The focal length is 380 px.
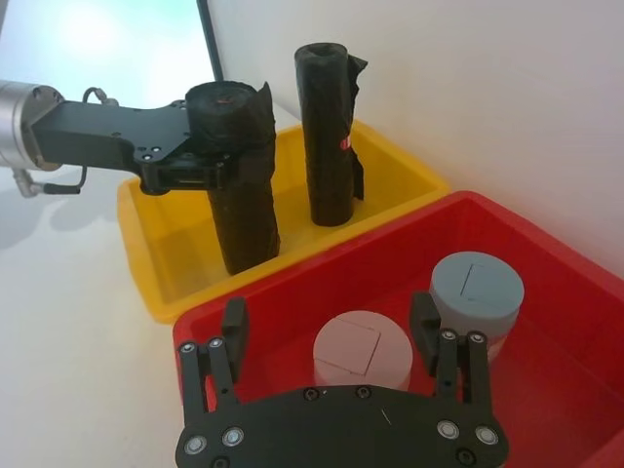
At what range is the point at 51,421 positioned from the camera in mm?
267

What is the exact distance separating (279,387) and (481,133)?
0.250m

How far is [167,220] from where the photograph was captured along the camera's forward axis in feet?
1.257

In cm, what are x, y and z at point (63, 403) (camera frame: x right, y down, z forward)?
(-18.2, 12.4, 27.6)

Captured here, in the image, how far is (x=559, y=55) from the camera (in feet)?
0.768

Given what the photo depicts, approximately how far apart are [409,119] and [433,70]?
58mm

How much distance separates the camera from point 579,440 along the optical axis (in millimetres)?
219

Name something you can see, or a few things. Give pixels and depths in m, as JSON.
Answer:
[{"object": "pink-lidded jar", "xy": [356, 352], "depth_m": 0.188}, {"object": "grey-blue-lidded jar", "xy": [477, 287], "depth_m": 0.209}]

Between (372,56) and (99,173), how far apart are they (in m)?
0.370

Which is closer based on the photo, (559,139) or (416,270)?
(559,139)

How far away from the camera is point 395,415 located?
106mm

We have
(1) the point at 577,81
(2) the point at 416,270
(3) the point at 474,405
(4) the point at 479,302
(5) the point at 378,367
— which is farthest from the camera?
(2) the point at 416,270

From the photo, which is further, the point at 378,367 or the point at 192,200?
the point at 192,200

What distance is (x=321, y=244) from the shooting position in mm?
266

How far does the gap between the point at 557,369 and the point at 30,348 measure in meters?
0.397

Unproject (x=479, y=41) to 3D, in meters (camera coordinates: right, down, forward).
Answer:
(0.121, -0.140, 0.278)

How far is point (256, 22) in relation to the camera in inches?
23.46

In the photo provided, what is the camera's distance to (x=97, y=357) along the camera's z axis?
30.0cm
